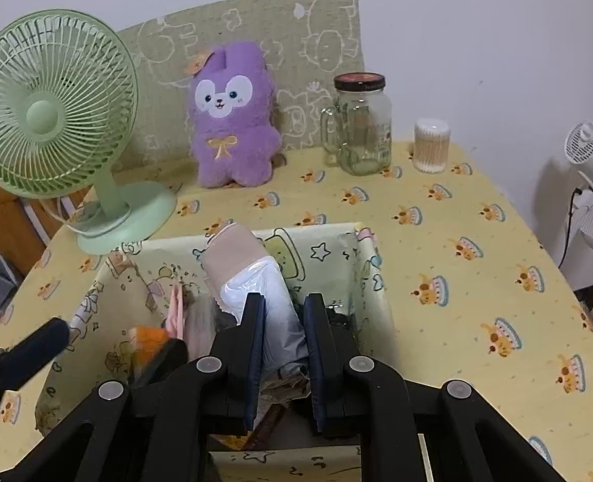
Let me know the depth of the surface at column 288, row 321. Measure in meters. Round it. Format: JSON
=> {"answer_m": 0.12}
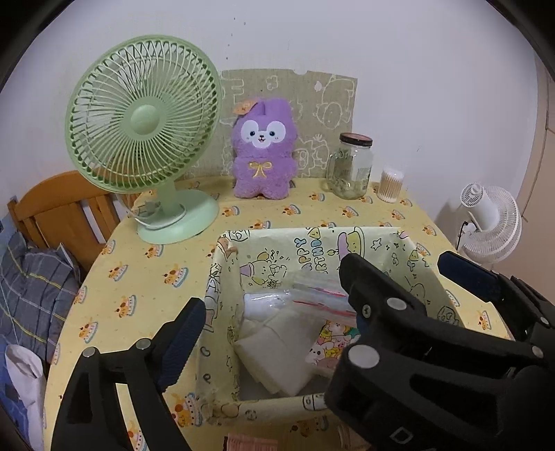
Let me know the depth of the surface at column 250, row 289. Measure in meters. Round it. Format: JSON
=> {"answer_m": 0.24}
